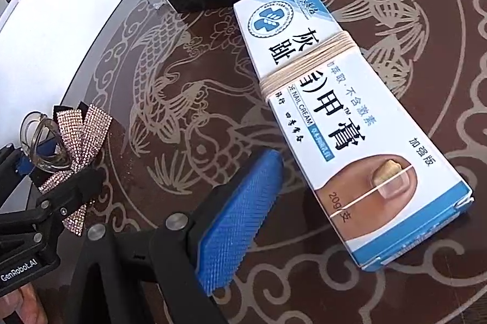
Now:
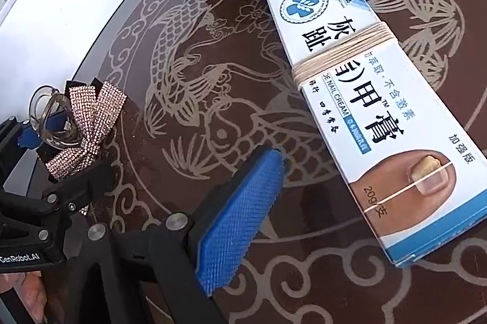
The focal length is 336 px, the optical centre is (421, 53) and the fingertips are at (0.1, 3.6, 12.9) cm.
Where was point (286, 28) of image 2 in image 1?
[254, 43]
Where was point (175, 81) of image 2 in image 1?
[156, 101]
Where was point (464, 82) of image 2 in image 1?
[429, 86]
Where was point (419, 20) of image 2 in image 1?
[384, 26]
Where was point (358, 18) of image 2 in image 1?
[321, 28]
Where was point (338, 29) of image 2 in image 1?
[302, 40]
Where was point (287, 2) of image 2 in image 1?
[255, 18]
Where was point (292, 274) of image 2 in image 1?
[273, 281]
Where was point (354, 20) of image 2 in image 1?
[317, 31]
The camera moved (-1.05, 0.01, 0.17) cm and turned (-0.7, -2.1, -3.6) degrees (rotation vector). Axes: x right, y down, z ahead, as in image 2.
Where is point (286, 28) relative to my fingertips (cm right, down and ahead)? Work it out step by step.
Same point in image 1: (254, 43)
Lens distortion: too large to triangulate
Estimated depth ≈ 13.8 cm
Right of the camera ≈ -5.9 cm
Down from the camera ≈ -1.1 cm
Offset = (right, down, depth) - fingertips = (-5.9, -1.1, 13.8) - (0.1, 3.6, 12.9) = (-6.0, -4.7, 0.9) cm
Between the fingers? no
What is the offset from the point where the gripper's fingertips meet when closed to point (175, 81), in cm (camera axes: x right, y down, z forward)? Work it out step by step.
Same point in image 1: (156, 101)
Lens distortion: too large to triangulate
Estimated depth ≈ 16.5 cm
Right of the camera ≈ -15.1 cm
Down from the camera ≈ 1.8 cm
Offset = (right, down, depth) - fingertips = (-15.1, 1.8, 16.5) - (0.1, 3.6, 12.9) = (-15.2, -1.8, 3.6) cm
Between the fingers? no
